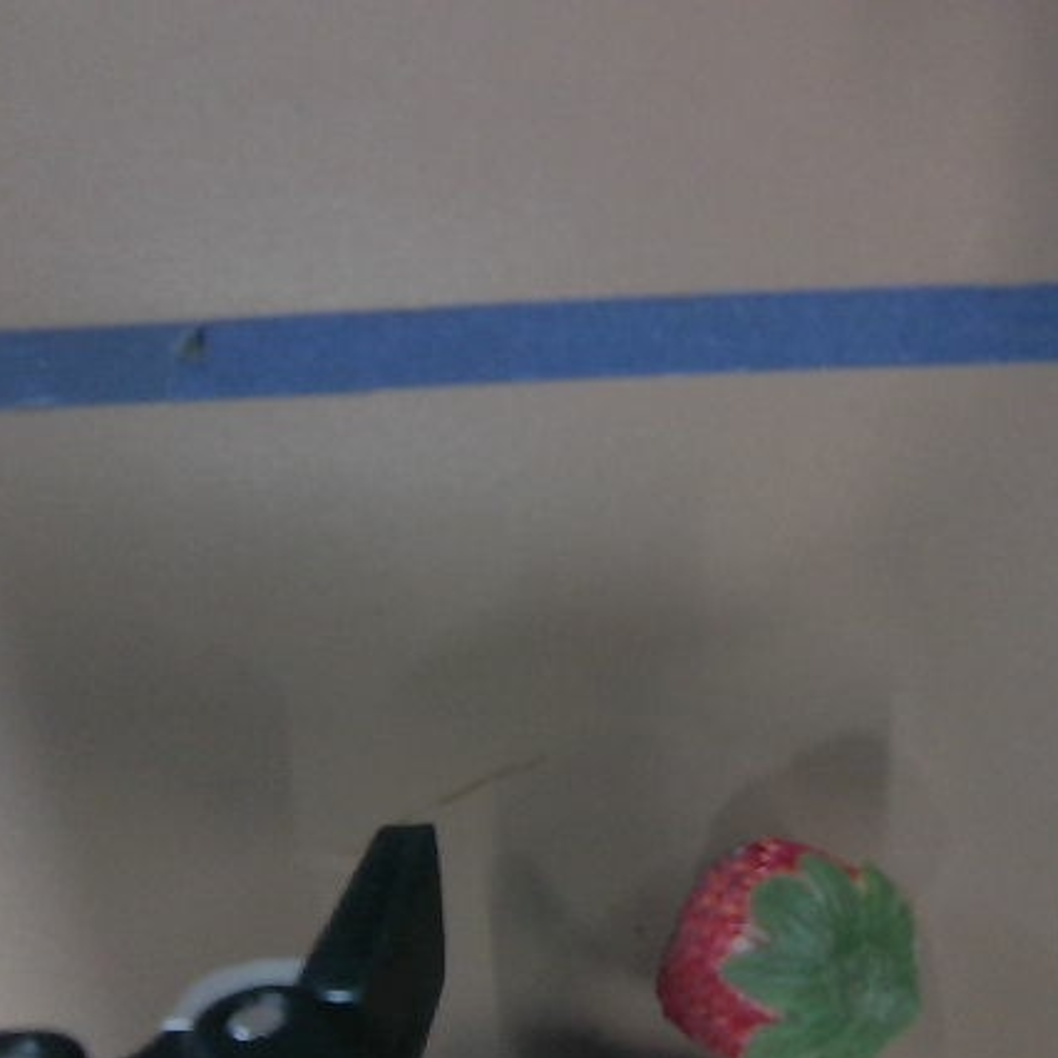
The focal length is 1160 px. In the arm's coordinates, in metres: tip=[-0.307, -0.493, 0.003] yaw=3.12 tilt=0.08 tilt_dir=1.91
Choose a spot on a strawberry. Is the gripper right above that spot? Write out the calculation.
Strawberry: pixel (786, 974)
Where the gripper would land: (754, 873)
Offset right in the image ≈ 0.002 m
Offset up in the image ≈ -0.001 m
Image right, in the arm's axes = (cos(yaw), sin(yaw)) = (cos(3.12), sin(3.12)) = (-1.000, 0.022)
Image up, in the arm's axes = (-sin(yaw), cos(yaw)) = (-0.022, -1.000)
Move = offset right × image right + offset up × image up = 0.002 × (-1.000, 0.022) + (-0.001) × (-0.022, -1.000) = (-0.002, 0.001) m
Target = tip + move = (-0.307, -0.493) + (-0.002, 0.001) = (-0.309, -0.492) m
Length of the move = √((-0.002)² + 0.001²) = 0.002 m
Lined up (within 0.02 m)? 0.002 < 0.02, so yes
